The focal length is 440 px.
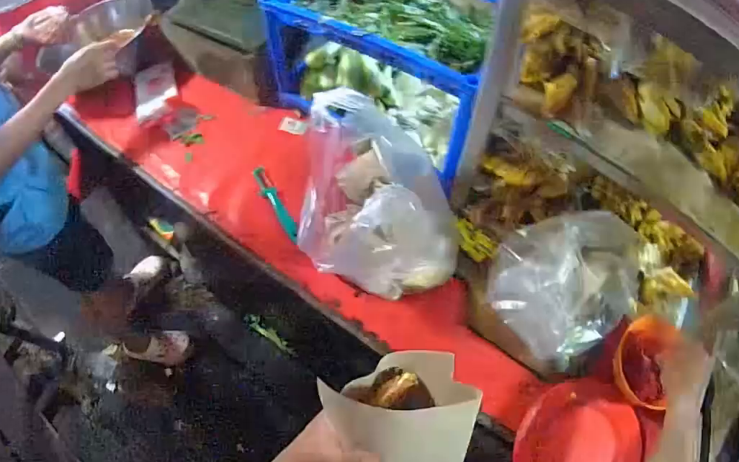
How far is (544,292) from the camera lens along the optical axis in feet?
1.738

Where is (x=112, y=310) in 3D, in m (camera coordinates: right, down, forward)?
(-0.988, 0.302, 1.484)

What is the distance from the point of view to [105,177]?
5.118ft

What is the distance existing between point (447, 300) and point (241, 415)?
114.4 centimetres

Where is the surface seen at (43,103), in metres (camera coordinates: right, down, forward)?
(-0.608, -0.255, 0.646)

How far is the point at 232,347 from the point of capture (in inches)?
59.46

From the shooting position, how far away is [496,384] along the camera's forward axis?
1.944ft

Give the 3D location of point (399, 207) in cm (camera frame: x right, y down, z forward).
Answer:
(3.7, -2.8, 53.8)

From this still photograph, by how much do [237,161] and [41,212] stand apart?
0.505 meters

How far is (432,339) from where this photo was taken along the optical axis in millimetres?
650

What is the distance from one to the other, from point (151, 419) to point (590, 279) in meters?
1.524

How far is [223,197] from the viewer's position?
759mm

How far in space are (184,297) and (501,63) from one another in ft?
4.644

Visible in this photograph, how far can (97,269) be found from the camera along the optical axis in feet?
4.955

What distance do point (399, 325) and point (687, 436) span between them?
46.1 cm

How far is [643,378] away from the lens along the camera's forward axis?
58.3 centimetres

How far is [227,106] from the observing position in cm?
85.8

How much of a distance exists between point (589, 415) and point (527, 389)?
118 mm
